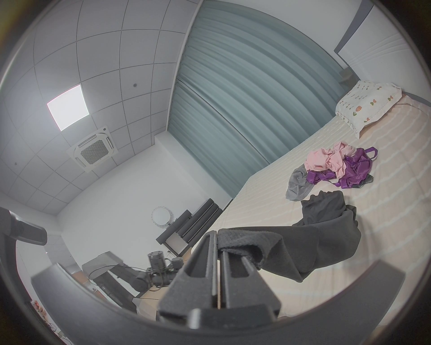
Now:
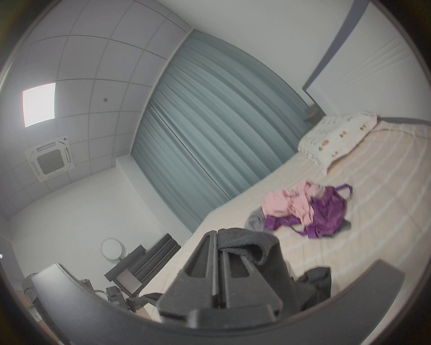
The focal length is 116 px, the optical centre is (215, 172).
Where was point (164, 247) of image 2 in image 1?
[208, 211]
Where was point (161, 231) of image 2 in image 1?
[204, 197]
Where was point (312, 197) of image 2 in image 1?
[345, 155]
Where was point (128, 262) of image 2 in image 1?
[177, 226]
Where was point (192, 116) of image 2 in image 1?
[225, 84]
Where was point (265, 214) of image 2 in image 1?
[307, 169]
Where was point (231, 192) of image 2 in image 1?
[270, 157]
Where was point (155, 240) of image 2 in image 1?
[199, 205]
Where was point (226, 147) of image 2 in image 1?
[263, 112]
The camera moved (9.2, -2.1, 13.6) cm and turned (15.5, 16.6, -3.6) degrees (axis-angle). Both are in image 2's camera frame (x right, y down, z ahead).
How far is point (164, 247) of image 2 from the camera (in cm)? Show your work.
Match in image 1: (208, 211)
Lens distortion: too large to triangulate
Depth by eye ≈ 220.9 cm
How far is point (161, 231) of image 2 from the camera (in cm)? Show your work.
Match in image 1: (204, 197)
Lens distortion: too large to triangulate
Depth by eye ≈ 253.5 cm
